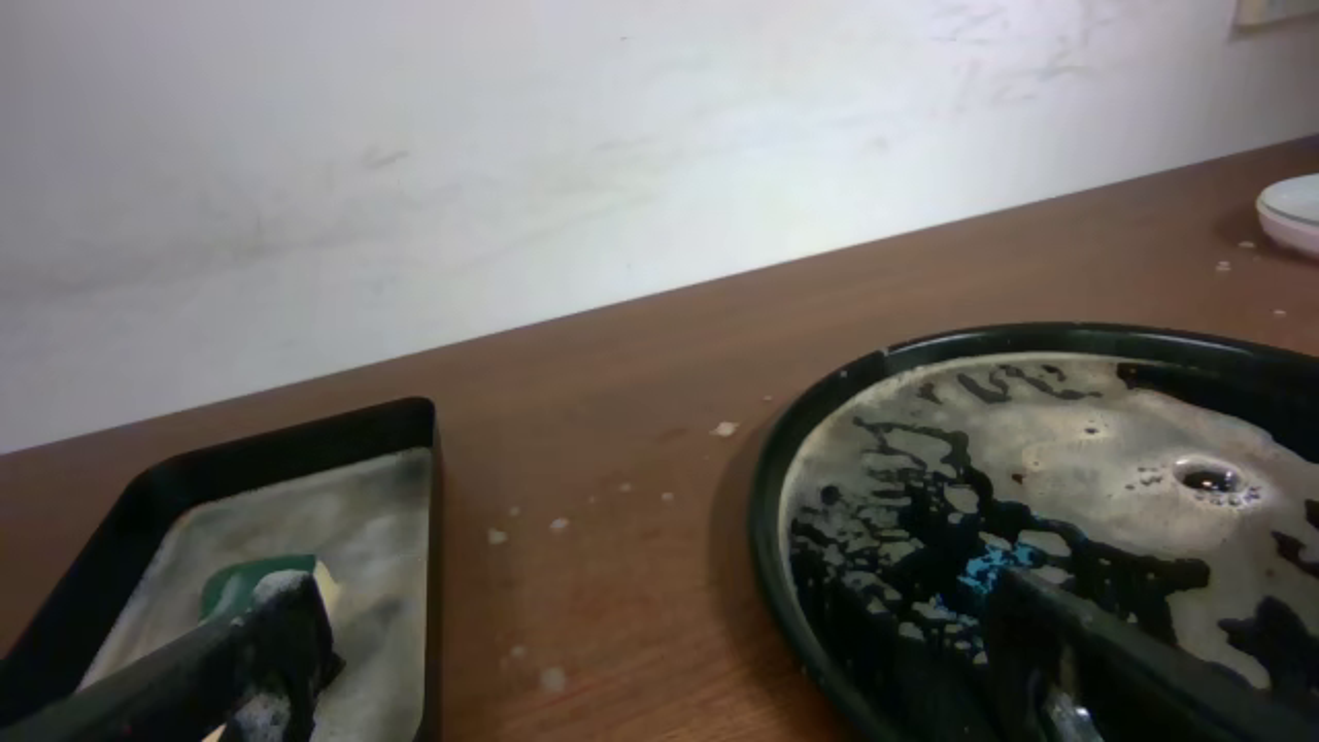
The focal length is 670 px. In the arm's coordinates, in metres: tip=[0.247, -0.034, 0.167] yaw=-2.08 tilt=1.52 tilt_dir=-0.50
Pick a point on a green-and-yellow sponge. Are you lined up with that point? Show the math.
Green-and-yellow sponge: at (244, 576)
Spot straight below the gripper: below the image
Error right in the image ~ -0.219 m
Error up in the image ~ 0.163 m
Image right, in the arm's axes = (cos(yaw), sin(yaw)) = (cos(-2.08), sin(-2.08)) = (-0.487, -0.873)
Image up, in the arm's axes = (-sin(yaw), cos(yaw)) = (0.873, -0.487)
Move = error right * image right + error up * image up = -0.219 * (-0.487, -0.873) + 0.163 * (0.873, -0.487) = (0.249, 0.112) m
Goal = tip + move = (0.247, -0.034) + (0.249, 0.112) = (0.496, 0.078) m
Length of the move = sqrt(0.249**2 + 0.112**2) = 0.273 m
Lined up (within 0.02 m)? 0.273 >= 0.02, so no
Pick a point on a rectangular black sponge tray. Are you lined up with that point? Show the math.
Rectangular black sponge tray: at (124, 514)
Spot straight below the gripper: below the image
Error right in the image ~ -0.335 m
Error up in the image ~ 0.231 m
Image right, in the arm's axes = (cos(yaw), sin(yaw)) = (cos(-2.08), sin(-2.08)) = (-0.487, -0.873)
Image up, in the arm's axes = (-sin(yaw), cos(yaw)) = (0.873, -0.487)
Move = error right * image right + error up * image up = -0.335 * (-0.487, -0.873) + 0.231 * (0.873, -0.487) = (0.365, 0.180) m
Goal = tip + move = (0.247, -0.034) + (0.365, 0.180) = (0.612, 0.146) m
Length of the move = sqrt(0.365**2 + 0.180**2) = 0.407 m
Lined up (within 0.02 m)? 0.407 >= 0.02, so no
